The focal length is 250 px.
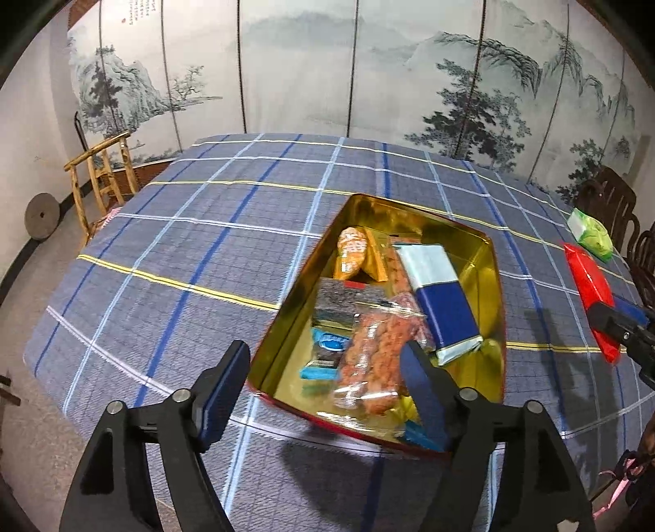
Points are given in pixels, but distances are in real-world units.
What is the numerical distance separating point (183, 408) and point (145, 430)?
18 mm

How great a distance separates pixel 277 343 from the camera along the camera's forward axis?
0.189 meters

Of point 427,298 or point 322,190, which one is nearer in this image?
point 427,298

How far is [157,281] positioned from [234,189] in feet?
0.660

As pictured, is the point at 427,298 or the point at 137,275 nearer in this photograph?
the point at 427,298

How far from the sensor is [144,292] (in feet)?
0.776

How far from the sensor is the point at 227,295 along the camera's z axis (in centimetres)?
24.1

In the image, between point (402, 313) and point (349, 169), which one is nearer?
point (402, 313)

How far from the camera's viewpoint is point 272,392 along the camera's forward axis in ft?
0.593

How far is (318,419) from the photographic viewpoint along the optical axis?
0.130m

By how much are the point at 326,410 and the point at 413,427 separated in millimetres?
68

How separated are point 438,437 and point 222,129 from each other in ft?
4.556

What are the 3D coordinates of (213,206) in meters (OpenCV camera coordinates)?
(-0.169, -0.109, 0.342)

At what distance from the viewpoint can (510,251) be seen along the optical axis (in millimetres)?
306

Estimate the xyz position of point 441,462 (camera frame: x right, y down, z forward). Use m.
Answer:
(0.091, 0.144, 0.144)

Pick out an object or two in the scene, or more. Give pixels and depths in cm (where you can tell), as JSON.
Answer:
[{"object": "gold tin", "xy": [489, 287], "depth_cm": 21.9}, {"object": "orange packet", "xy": [352, 254], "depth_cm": 23.6}, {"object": "wooden chair", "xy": [102, 172]}, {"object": "stone wheel", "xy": [41, 217]}]

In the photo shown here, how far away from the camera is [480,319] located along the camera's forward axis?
0.223 metres

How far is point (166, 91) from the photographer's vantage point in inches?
34.36
